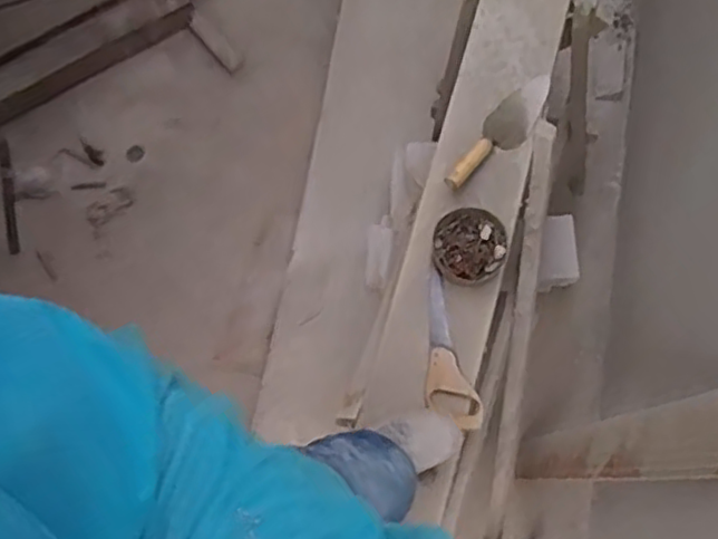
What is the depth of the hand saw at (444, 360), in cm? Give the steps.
Edge pixels: (429, 272), (481, 427)
Actual size ≈ 29.9 cm
Size in the image = √((481 − 429)² + (427 − 272)²) = 163 px
Focal length ≈ 740 px
Depth = focal length × actual size ÷ size in the image = 740 × 29.9 ÷ 163 = 135.7 cm
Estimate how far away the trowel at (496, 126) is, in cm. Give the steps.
Edge pixels: (550, 78), (446, 183)
Actual size ≈ 29.4 cm
Size in the image = √((550 − 446)² + (183 − 78)²) = 148 px
Depth = focal length × actual size ÷ size in the image = 740 × 29.4 ÷ 148 = 147.0 cm
